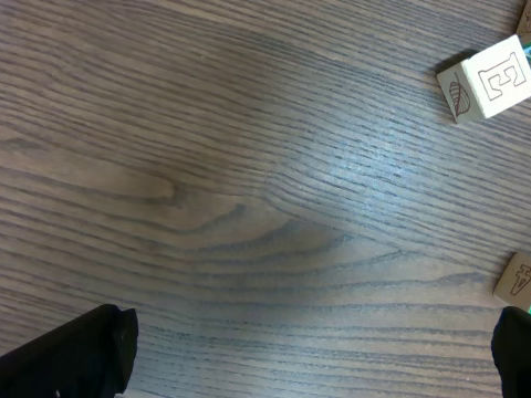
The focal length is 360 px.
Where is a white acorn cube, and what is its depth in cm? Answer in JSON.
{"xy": [488, 83], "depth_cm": 17.2}
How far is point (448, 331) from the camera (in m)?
0.215
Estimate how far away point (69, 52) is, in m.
0.186
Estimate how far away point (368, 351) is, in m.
0.213
